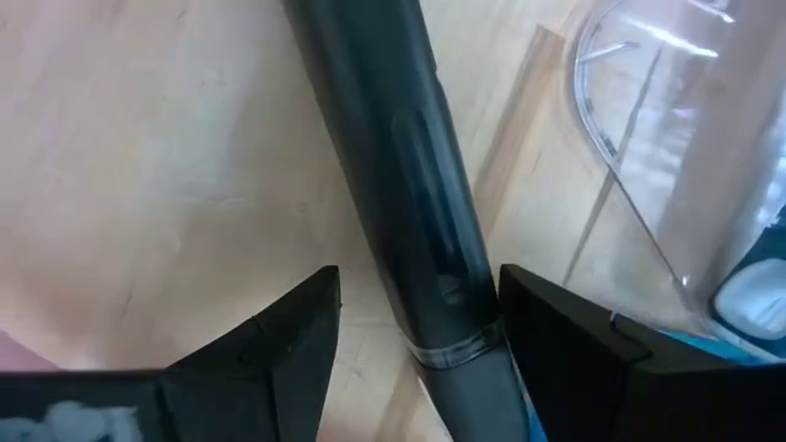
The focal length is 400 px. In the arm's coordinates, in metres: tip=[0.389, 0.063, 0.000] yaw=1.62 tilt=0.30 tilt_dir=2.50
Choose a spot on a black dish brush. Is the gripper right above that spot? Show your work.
Black dish brush: pixel (418, 246)
Where the gripper would land: (429, 288)
Offset right in the picture ≈ -0.004 m
Offset up in the picture ≈ 0.013 m
Picture right, in the arm's axes = (cos(yaw), sin(yaw)) = (cos(1.62), sin(1.62)) = (-0.049, 0.999)
Picture up, in the arm's axes = (-sin(yaw), cos(yaw)) = (-0.999, -0.049)
Move = offset right · picture right + offset up · picture up = -0.004 · (-0.049, 0.999) + 0.013 · (-0.999, -0.049) = (-0.013, -0.005) m
Target = tip + move = (0.389, 0.063) + (-0.013, -0.005) = (0.376, 0.058) m
Distance to move = √((-0.013)² + (-0.005)²) = 0.014 m
Lined up (within 0.02 m)? 0.014 < 0.02, so yes
